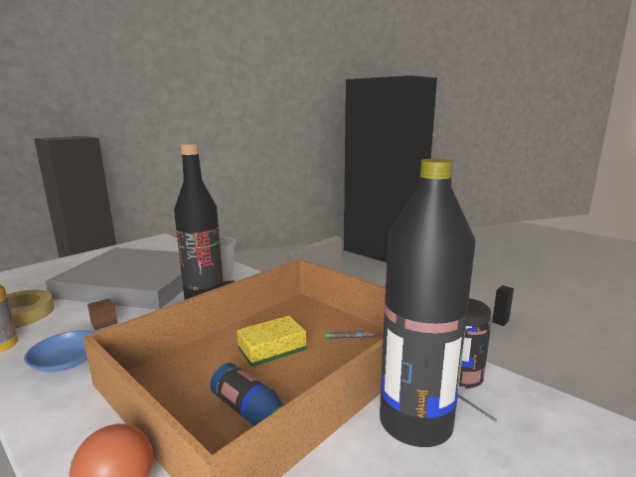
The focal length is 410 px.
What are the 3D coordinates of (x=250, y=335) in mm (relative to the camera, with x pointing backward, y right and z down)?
(-619, -101, 145)

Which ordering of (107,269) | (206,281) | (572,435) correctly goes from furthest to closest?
(107,269), (206,281), (572,435)

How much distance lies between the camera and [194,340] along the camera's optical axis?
2.184 feet

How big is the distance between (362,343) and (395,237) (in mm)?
293

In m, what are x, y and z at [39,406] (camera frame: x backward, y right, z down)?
(-0.526, -0.355, 0.215)

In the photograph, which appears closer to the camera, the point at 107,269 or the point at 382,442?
the point at 382,442

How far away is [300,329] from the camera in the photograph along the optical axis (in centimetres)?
63.5

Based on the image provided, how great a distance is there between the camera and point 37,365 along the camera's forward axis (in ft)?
1.96

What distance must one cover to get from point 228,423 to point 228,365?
7.0cm

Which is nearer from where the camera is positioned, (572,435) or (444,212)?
(444,212)

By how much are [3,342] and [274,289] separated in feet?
1.43

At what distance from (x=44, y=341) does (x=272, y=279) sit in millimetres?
371

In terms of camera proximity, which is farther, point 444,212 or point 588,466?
point 588,466

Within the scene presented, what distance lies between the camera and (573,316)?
98.63 inches

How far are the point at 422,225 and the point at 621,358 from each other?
7.567ft

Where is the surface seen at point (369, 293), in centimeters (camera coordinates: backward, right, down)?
(-70.6, 8.8, 9.4)

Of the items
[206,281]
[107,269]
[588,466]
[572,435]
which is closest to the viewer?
[588,466]

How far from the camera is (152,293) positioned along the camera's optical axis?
0.77 m

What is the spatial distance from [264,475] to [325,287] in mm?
404

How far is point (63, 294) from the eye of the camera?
81.4 cm

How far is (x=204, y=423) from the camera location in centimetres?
49.2

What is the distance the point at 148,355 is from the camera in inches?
24.06

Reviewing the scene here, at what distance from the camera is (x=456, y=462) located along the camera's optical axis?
44.0 cm
